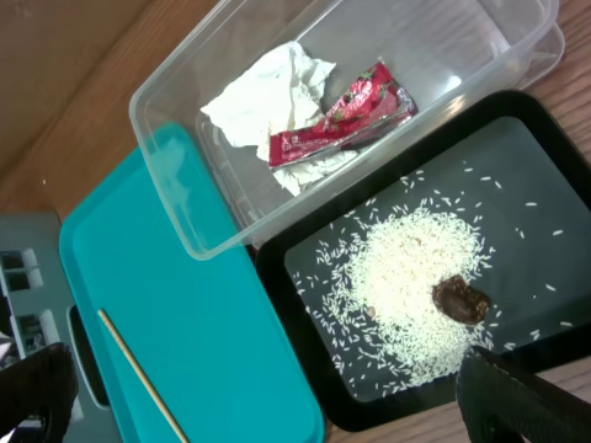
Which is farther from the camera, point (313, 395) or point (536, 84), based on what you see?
point (313, 395)

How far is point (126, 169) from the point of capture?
1.704ft

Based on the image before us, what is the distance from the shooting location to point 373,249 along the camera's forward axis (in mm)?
376

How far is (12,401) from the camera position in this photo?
0.069 meters

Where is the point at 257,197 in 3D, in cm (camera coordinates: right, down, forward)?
(-4.2, -2.6, 43.4)

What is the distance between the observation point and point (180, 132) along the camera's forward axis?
45.5 cm

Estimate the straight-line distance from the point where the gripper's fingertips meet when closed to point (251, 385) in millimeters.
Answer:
376

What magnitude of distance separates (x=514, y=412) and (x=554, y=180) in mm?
289

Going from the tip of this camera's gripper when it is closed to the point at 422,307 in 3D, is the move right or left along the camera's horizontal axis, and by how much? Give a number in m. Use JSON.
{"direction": "right", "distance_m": 0.117}

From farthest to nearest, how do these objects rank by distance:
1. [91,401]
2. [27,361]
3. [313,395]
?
1. [91,401]
2. [313,395]
3. [27,361]

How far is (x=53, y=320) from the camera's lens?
0.525 meters

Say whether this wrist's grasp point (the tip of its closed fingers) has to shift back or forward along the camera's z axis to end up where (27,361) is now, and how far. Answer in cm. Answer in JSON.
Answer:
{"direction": "back", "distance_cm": 1.9}

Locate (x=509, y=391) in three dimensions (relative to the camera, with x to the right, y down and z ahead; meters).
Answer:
(0.040, 0.032, 0.079)

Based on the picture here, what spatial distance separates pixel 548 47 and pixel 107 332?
59.2 cm

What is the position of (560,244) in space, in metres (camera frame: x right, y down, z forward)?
(0.197, 0.017, 0.312)

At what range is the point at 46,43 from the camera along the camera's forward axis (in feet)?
1.618

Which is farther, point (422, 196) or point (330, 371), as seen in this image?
point (330, 371)

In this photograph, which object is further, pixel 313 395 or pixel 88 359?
pixel 88 359

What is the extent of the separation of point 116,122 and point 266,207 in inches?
11.01

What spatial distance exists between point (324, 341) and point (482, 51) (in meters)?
0.293

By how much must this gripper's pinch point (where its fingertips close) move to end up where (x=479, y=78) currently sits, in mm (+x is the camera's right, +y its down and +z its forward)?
(124, -126, 168)

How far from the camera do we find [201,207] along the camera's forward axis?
0.444 meters

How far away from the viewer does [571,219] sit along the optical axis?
0.309 meters

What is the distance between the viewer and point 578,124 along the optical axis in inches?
12.23

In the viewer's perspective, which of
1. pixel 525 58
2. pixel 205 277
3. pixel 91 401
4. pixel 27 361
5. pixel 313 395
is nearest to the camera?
pixel 27 361

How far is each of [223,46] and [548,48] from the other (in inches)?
10.64

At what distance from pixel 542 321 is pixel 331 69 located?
0.279m
